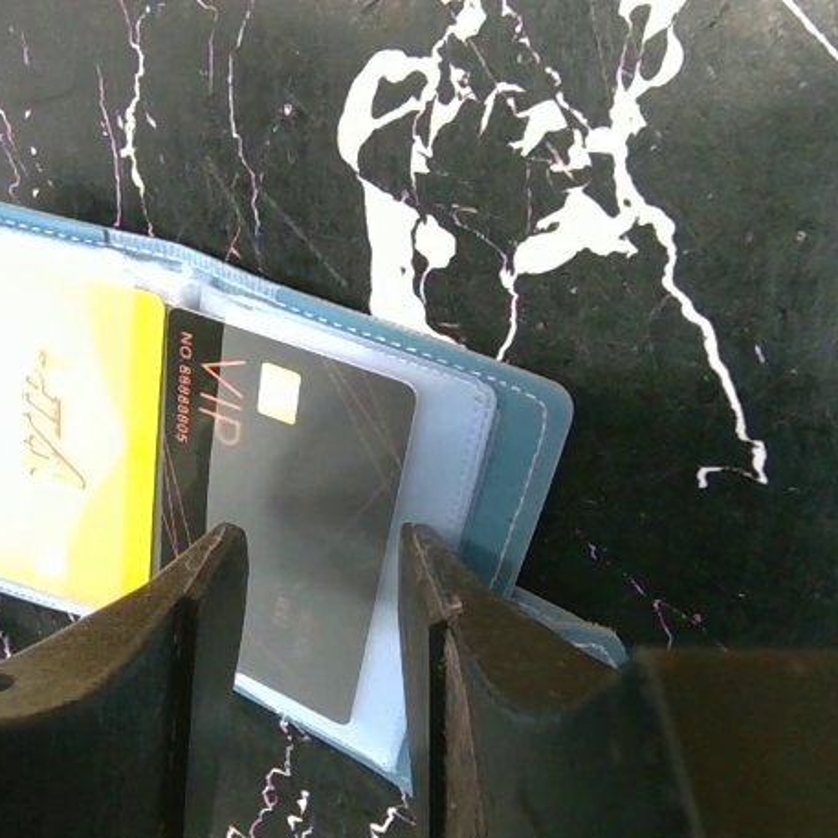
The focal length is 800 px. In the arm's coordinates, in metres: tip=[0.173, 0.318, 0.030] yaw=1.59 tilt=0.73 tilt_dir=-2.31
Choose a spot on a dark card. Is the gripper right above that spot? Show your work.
Dark card: at (285, 422)
Where the gripper would land: (345, 521)
Error right in the picture ~ -0.013 m
Error up in the picture ~ 0.018 m
Picture right, in the arm's axes = (cos(yaw), sin(yaw)) = (cos(1.59), sin(1.59)) = (-0.019, 1.000)
Picture up, in the arm's axes = (-sin(yaw), cos(yaw)) = (-1.000, -0.019)
Move = error right * picture right + error up * picture up = -0.013 * (-0.019, 1.000) + 0.018 * (-1.000, -0.019) = (-0.018, -0.013) m
Target = tip + move = (0.173, 0.318) + (-0.018, -0.013) = (0.155, 0.305) m
Distance to move = sqrt((-0.018)**2 + (-0.013)**2) = 0.022 m
Lined up (within 0.02 m)? 0.022 >= 0.02, so no
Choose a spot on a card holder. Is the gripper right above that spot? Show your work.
Card holder: at (496, 413)
Where the gripper would land: (345, 521)
Error right in the picture ~ 0.030 m
Error up in the picture ~ 0.027 m
Picture right, in the arm's axes = (cos(yaw), sin(yaw)) = (cos(1.59), sin(1.59)) = (-0.019, 1.000)
Picture up, in the arm's axes = (-sin(yaw), cos(yaw)) = (-1.000, -0.019)
Move = error right * picture right + error up * picture up = 0.030 * (-0.019, 1.000) + 0.027 * (-1.000, -0.019) = (-0.028, 0.029) m
Target = tip + move = (0.173, 0.318) + (-0.028, 0.029) = (0.145, 0.347) m
Distance to move = sqrt((-0.028)**2 + 0.029**2) = 0.040 m
Lined up (within 0.02 m)? 0.040 >= 0.02, so no
